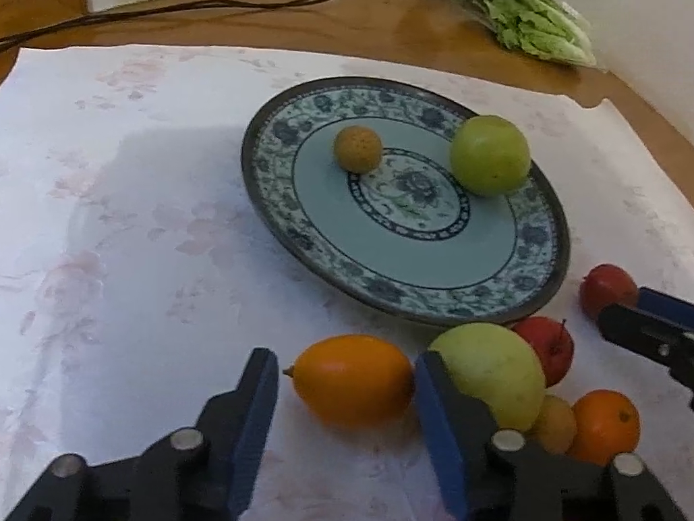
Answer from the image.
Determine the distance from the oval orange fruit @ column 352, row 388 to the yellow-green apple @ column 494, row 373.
Approximately 4.3 cm

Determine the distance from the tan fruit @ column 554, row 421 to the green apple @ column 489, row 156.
Approximately 12.8 cm

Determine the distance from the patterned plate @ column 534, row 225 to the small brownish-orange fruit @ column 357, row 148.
Approximately 10.5 cm

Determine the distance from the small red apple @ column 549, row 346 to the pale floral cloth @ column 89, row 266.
Approximately 18.5 cm

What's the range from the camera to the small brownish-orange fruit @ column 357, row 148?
Approximately 19.6 cm

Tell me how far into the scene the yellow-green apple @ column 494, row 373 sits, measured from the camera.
Approximately 11.6 cm

